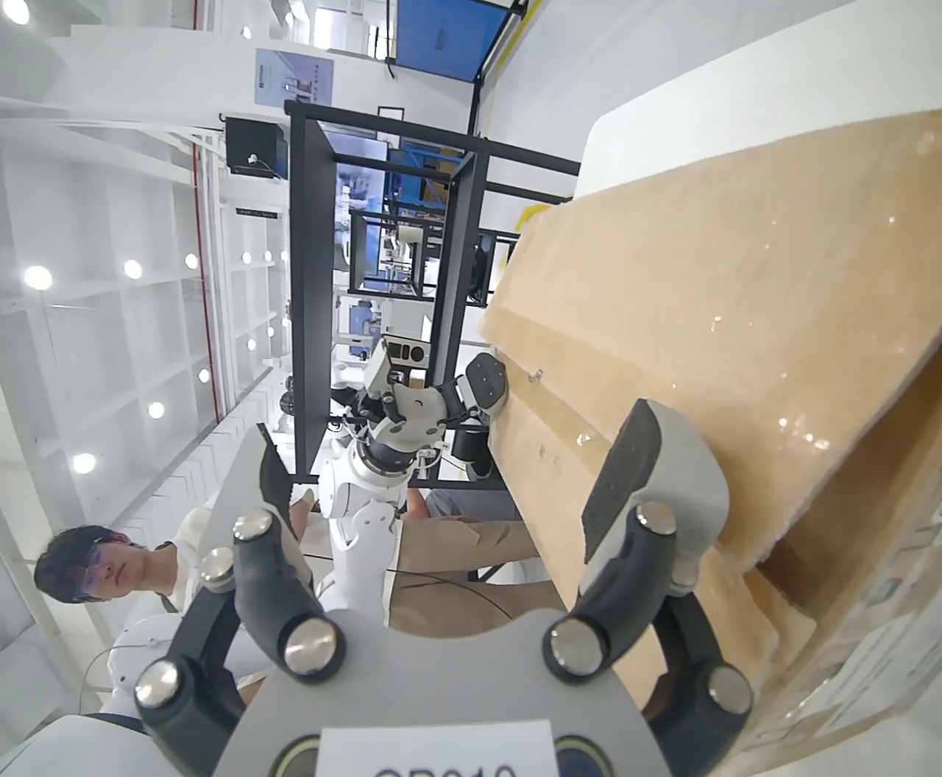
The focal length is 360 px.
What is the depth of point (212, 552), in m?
0.07
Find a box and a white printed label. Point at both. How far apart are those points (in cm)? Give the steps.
Box: at (763, 292), depth: about 9.7 cm
White printed label: at (491, 748), depth: about 4.5 cm
Gap in the image plane: about 10.9 cm
Depth gap = 9.7 - 4.5 = 5.2 cm
Straight-line distance = sqrt(gap in the image plane^2 + depth gap^2) = sqrt(10.9^2 + 5.2^2) = 12.1 cm
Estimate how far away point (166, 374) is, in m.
4.36
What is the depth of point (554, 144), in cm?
168.8
